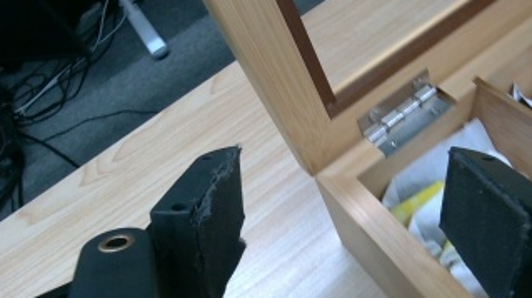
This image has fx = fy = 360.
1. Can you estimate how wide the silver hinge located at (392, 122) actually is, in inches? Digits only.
0.7
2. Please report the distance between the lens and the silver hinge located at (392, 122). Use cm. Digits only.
15.1
